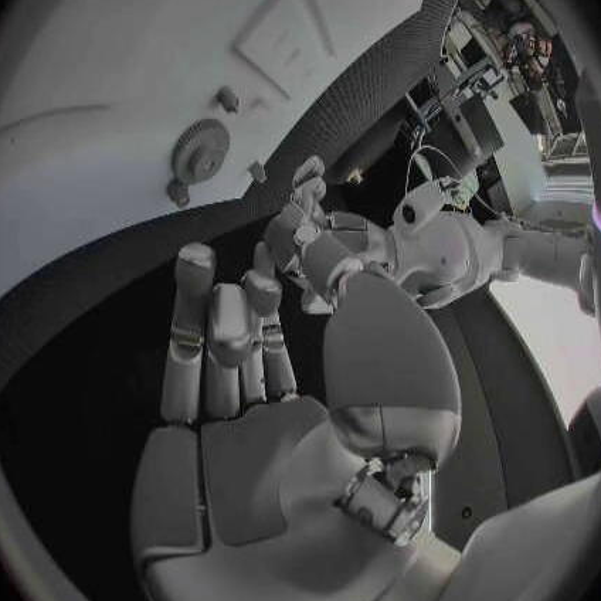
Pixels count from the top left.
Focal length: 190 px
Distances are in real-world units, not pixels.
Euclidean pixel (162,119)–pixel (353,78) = 27.5 cm
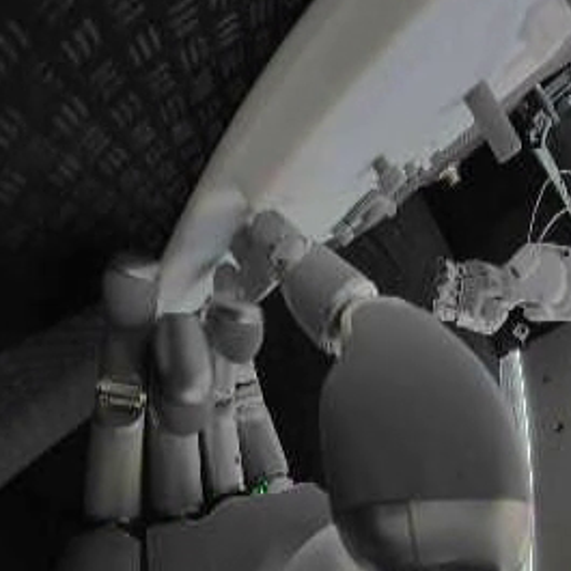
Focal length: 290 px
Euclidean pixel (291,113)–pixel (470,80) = 10.9 cm
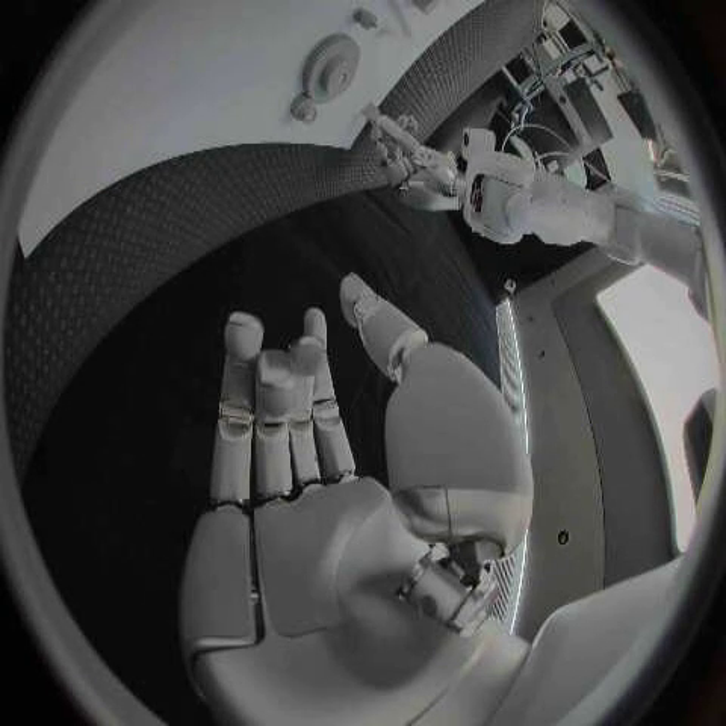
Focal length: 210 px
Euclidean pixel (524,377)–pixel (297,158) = 247.1 cm
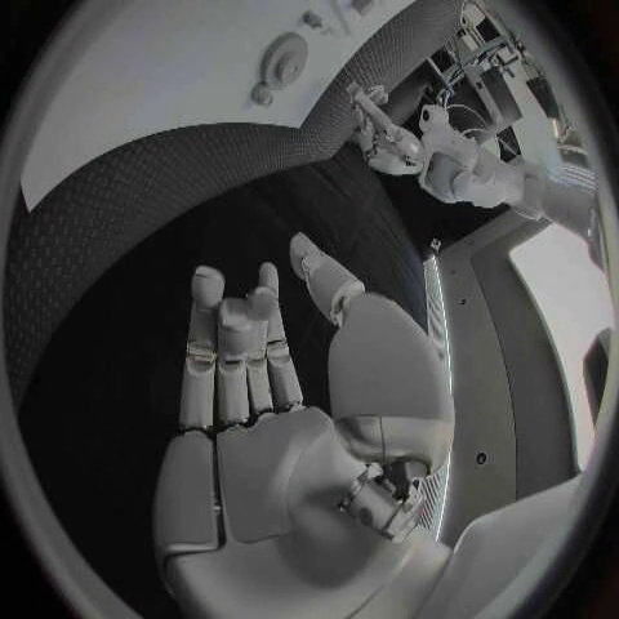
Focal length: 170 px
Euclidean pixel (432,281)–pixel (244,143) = 270.8 cm
